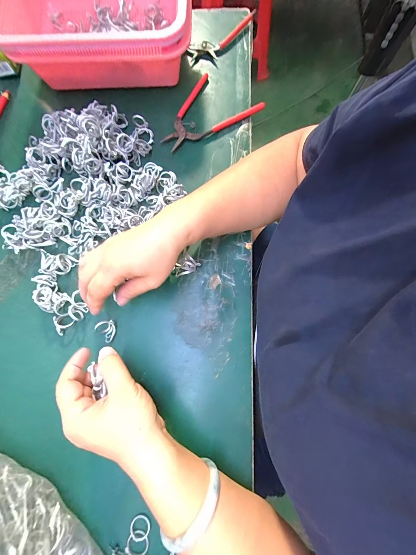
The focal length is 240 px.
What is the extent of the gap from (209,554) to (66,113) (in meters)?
0.545

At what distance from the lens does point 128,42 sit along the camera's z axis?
1.002ft

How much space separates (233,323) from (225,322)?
1.0 cm

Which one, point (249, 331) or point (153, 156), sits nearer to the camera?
point (249, 331)

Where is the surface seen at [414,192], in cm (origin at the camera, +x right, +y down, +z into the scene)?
(12.6, -5.2, 14.7)

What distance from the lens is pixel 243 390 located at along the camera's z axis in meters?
0.283

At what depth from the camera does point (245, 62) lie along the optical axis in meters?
0.399

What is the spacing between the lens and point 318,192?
0.198 m

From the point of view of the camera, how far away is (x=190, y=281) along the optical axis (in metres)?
0.317

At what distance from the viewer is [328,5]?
1223 millimetres

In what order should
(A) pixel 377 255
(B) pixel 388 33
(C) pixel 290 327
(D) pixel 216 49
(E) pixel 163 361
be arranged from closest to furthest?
(A) pixel 377 255 < (C) pixel 290 327 < (E) pixel 163 361 < (D) pixel 216 49 < (B) pixel 388 33

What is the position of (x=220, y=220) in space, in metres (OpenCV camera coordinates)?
(0.014, -0.064, 0.269)

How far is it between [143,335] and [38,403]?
14.2 cm

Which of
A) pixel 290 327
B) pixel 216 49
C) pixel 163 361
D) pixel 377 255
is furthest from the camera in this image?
pixel 216 49

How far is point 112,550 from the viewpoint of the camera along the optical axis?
9.77 inches

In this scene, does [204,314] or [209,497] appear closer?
[209,497]

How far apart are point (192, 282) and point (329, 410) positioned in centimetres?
20.6

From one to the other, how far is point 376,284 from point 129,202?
310 mm

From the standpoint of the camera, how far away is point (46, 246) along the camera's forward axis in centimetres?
33.0

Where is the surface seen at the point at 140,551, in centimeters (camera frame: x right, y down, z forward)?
(-6.9, 28.0, 24.5)

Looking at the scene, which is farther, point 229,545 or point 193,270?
point 193,270

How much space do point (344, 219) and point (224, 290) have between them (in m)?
0.167

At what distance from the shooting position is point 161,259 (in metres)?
0.244
